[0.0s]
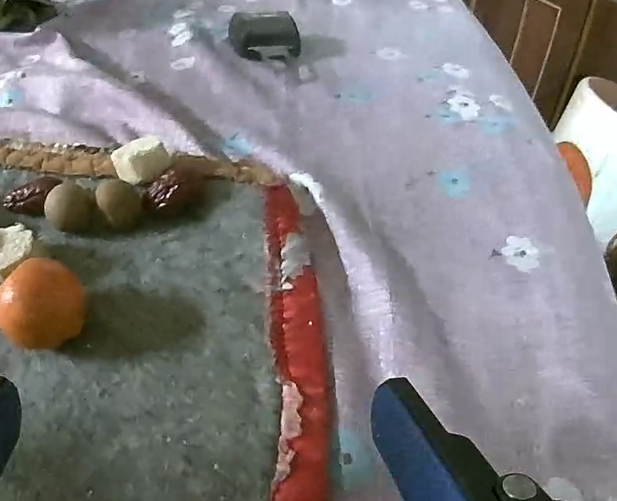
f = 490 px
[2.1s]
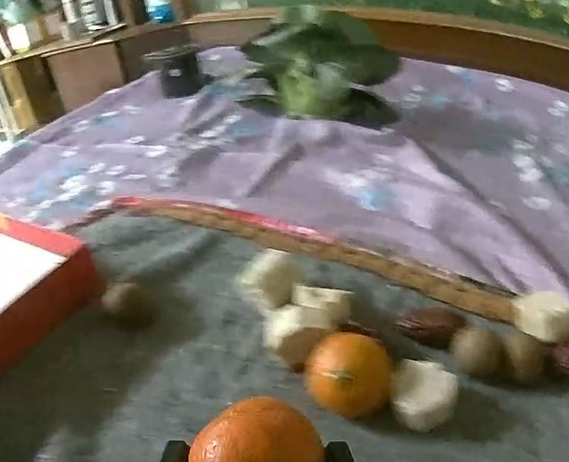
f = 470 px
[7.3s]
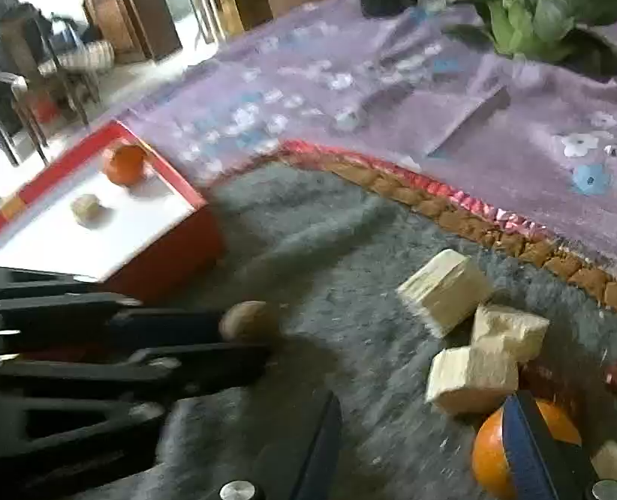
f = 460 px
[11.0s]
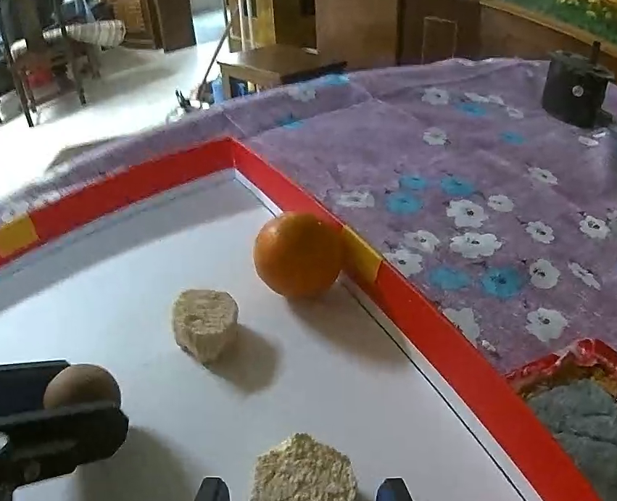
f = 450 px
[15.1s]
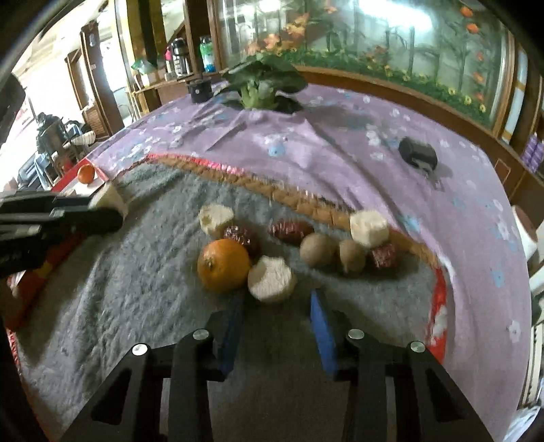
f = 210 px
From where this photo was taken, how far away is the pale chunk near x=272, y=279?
Around 11.8 centimeters

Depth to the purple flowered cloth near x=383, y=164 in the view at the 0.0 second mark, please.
Around 27.7 centimeters

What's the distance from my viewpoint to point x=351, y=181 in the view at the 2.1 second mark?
Around 34.2 centimeters

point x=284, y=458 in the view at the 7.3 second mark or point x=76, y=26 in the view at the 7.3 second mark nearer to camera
Point x=284, y=458 in the view at the 7.3 second mark

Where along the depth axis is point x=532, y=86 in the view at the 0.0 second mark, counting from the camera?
Around 128.1 centimeters

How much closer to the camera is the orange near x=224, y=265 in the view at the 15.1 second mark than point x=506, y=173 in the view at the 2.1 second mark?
24.5 centimeters

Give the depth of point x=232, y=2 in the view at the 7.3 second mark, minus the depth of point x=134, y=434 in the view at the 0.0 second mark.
188.0 centimeters

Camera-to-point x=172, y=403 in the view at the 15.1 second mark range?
Around 4.2 centimeters

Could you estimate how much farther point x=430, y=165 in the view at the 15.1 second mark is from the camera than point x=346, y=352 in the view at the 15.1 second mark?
Around 13.8 centimeters

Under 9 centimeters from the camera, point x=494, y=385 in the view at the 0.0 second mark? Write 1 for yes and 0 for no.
0

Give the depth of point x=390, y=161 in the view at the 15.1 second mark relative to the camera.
Around 22.4 centimeters

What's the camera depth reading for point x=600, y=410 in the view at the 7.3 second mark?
Around 13.1 centimeters

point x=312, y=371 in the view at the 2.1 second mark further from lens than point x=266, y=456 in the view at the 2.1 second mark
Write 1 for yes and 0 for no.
1

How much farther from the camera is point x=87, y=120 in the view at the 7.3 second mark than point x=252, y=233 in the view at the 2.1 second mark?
276.6 centimeters

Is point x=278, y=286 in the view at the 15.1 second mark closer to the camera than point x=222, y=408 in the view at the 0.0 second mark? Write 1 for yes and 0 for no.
1

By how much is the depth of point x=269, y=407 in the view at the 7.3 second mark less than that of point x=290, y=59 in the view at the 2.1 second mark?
26.0 centimeters

